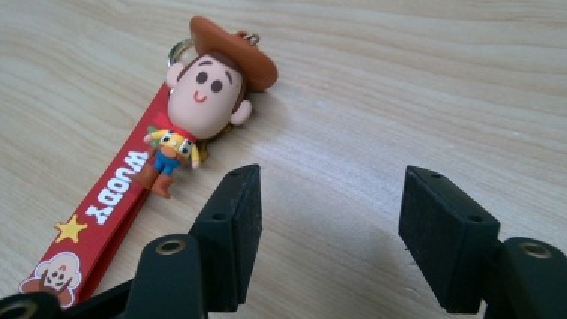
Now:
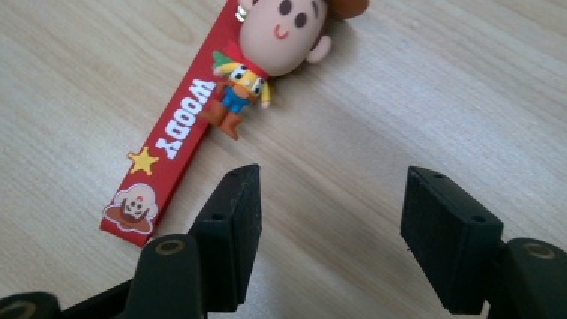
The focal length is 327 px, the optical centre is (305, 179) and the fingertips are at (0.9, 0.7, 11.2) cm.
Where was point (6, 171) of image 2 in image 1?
out of view
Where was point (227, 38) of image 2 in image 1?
[157, 112]
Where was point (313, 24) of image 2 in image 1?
[229, 89]
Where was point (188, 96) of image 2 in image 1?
[122, 166]
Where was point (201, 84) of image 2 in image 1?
[136, 155]
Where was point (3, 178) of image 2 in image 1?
out of view
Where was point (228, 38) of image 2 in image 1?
[158, 111]
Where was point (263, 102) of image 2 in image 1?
[193, 162]
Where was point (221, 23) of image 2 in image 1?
[153, 105]
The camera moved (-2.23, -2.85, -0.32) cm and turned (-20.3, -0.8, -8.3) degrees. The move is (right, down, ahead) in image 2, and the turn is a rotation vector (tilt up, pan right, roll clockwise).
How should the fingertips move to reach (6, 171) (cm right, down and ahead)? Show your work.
Same point in image 1: out of view, so can't triangulate
Depth by eye ≈ 13.4 cm
Right of the camera ≈ -12.4 cm
Down from the camera ≈ -0.3 cm
From the fingertips = (right, down, depth) - fingertips = (-12.4, -0.3, 13.4) - (0.9, 0.7, 11.2) = (-13.3, -1.0, 2.2) cm
Would closing now pinch that exact spot? no
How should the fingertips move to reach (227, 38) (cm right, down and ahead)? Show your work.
Same point in image 1: (157, 112)
Lens distortion: small
With the camera's turn undone = (157, 112) rotated by (20.3, 0.8, 8.3) degrees = (161, -49)
Disparity in y = -49 - 38 = -87 px
Pixels from centre = -49 - 179 = -228 px
Depth = (focal length * move down - pixels from centre * move ahead) / disparity = (327 * (-2.85) - (-228) * (-0.32)) / (-87) = (-931.95 - 72.96) / (-87) = -1004.91 / (-87) = 11.6 cm
Right of the camera = (x - centre x) * depth / focal length = (227 - 305) * 11.6 / 327 = -2.8 cm
Down from the camera = (y - centre y) * depth / focal length = (38 - 179) * 11.6 / 327 = -5.0 cm
From the fingertips = (right, down, depth) - fingertips = (-2.8, -5.0, 11.6) - (0.9, 0.7, 11.2) = (-3.7, -5.7, 0.4) cm
Would closing now pinch that exact spot? no
